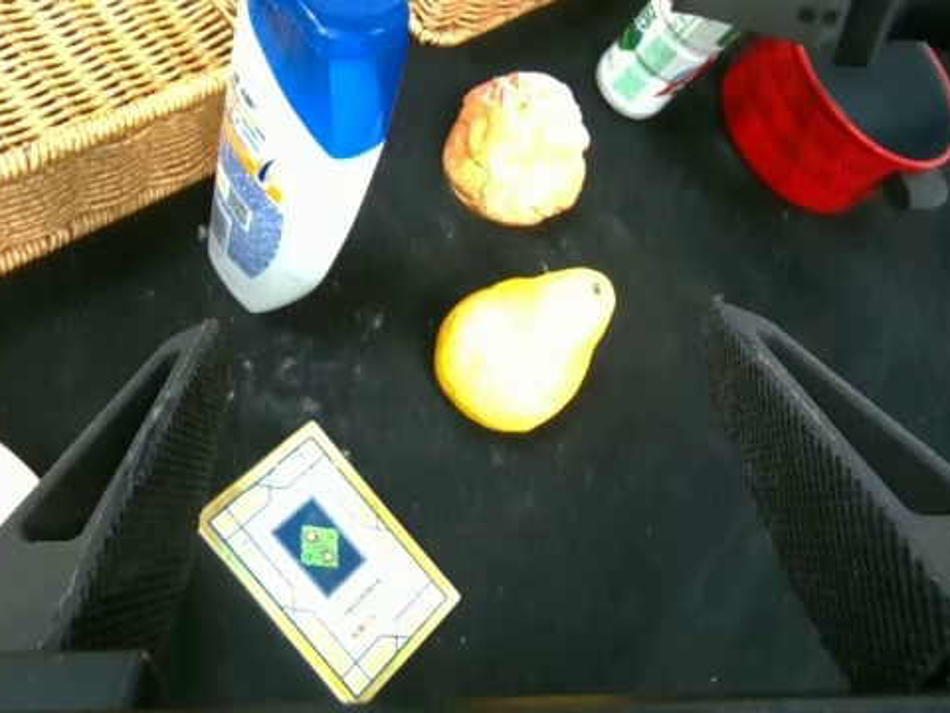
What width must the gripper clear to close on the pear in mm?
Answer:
64
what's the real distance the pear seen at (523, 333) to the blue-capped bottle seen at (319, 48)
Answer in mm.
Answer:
152
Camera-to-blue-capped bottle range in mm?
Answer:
151
